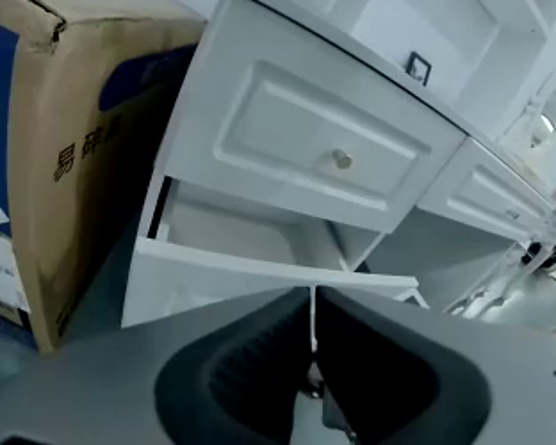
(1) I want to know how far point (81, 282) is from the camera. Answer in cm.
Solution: 54.8 cm
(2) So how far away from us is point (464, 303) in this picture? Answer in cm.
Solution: 162.4 cm
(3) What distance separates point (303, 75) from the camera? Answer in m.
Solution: 0.256 m
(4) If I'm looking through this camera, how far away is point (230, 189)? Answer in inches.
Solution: 13.5 in
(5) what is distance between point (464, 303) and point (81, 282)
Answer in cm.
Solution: 204.8 cm
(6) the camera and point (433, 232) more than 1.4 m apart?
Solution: no
